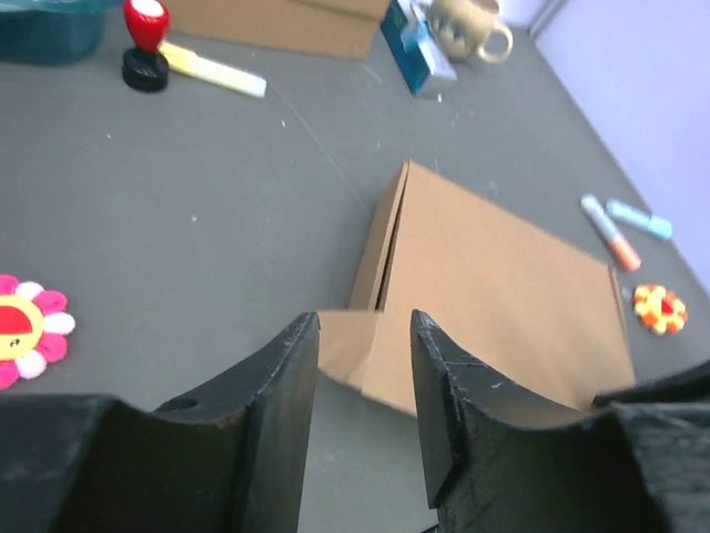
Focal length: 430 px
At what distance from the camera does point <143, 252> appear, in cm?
Its depth is about 34 cm.
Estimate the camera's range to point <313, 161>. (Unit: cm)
It's roughly 45 cm from the lens.
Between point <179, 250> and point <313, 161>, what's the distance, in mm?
Somewhere around 173 mm.
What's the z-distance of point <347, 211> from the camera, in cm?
About 44 cm from the camera.
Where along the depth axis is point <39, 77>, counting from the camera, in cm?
The camera is 37 cm from point <39, 77>.
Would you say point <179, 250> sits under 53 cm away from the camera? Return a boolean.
true
